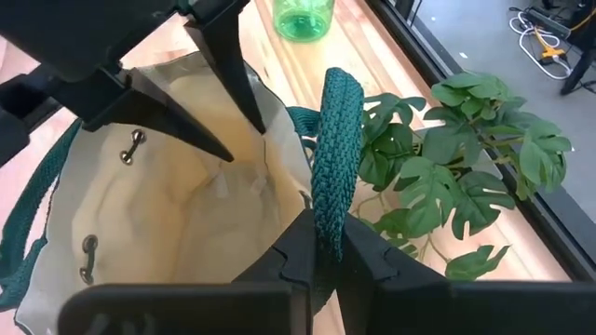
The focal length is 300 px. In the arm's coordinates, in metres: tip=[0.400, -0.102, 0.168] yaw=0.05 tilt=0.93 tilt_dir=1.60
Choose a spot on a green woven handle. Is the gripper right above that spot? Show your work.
Green woven handle: pixel (328, 201)
Going straight down, the gripper lands at: (325, 220)
Error right in the image ≈ -0.002 m
Error up in the image ≈ -0.003 m
Image right, in the arm's axes = (cos(yaw), sin(yaw)) = (cos(0.05), sin(0.05)) = (0.999, 0.050)
Image up, in the arm's axes = (-sin(yaw), cos(yaw)) = (-0.050, 0.999)
Move = error right * image right + error up * image up = -0.002 * (0.999, 0.050) + (-0.003) * (-0.050, 0.999) = (-0.002, -0.003) m
Target = tip + move = (0.400, -0.102) + (-0.002, -0.003) = (0.398, -0.105) m
Length of the move = sqrt((-0.002)^2 + (-0.003)^2) = 0.004 m
Lined up (within 0.02 m)? 0.004 < 0.02, so yes
